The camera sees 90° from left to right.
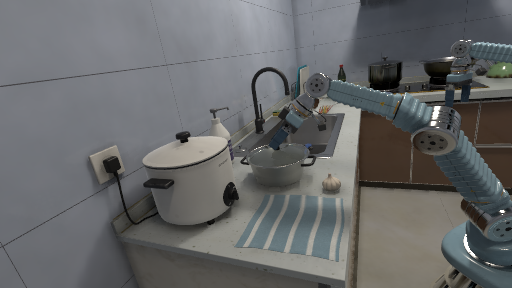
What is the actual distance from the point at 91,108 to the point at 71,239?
333 mm

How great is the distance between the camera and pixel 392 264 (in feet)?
4.760

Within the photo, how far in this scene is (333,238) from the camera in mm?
590

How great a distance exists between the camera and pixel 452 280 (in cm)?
97.9

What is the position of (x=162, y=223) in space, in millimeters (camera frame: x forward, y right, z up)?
(753, -276, -235)

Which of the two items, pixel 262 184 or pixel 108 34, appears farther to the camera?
pixel 262 184

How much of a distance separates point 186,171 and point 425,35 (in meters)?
2.432

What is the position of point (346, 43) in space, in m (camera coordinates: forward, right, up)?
(2.411, 0.856, 0.951)

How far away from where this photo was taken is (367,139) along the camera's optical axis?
6.785ft

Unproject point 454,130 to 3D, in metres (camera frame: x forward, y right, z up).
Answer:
(0.596, 0.465, 0.032)

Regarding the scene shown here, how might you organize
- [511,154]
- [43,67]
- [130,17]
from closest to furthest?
1. [43,67]
2. [130,17]
3. [511,154]

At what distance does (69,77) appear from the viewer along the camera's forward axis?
2.052 feet

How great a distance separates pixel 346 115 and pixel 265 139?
1.786 ft

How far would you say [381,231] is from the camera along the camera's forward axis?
67.32 inches

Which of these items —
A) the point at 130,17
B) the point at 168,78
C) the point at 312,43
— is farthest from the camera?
the point at 312,43

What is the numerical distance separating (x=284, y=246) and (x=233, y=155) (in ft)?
1.874

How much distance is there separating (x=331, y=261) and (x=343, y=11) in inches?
94.54

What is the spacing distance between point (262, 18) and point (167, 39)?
1049 millimetres

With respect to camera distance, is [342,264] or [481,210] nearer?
[342,264]

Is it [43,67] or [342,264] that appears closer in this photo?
[342,264]

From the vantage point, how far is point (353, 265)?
4.533 ft

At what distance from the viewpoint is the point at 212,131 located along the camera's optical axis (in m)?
1.047

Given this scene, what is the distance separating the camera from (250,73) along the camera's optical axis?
1.593 metres
